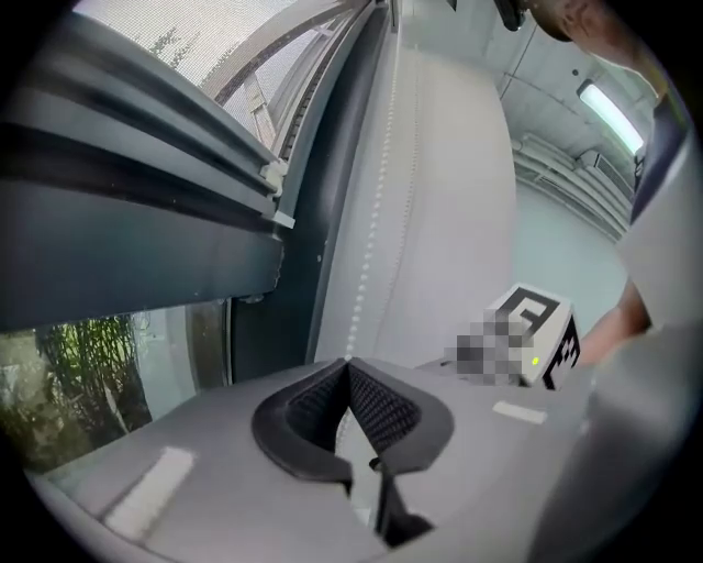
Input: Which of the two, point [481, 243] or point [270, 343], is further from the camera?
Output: point [270, 343]
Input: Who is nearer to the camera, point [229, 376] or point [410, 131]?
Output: point [410, 131]
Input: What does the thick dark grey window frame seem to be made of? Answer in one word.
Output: Metal
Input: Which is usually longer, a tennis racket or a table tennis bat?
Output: A tennis racket is usually longer than a table tennis bat.
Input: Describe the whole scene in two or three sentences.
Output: A wide, round-edged camera view looks past a pair of dark gripper jaws toward a window with a thick grey frame and a pale blind beside it. Greenery shows through the lower part of the window. On the right, part of a person is visible near a box with black-and-white square patterns, under a ceiling with pipes and a bright light.
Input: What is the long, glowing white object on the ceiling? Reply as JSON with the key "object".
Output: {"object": "ceiling light"}
